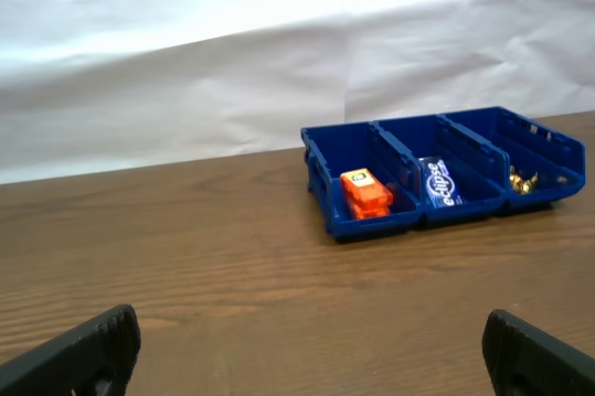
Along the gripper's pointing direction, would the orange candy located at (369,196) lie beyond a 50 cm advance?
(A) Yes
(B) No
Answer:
B
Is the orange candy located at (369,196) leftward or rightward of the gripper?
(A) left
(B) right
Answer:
B
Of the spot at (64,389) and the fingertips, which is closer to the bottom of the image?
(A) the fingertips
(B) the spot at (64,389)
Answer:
B
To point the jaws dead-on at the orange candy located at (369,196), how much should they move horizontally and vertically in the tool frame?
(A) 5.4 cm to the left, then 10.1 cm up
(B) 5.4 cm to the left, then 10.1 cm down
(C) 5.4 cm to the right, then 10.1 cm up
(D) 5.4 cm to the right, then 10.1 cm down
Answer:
D
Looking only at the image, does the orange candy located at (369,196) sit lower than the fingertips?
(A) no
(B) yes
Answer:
A
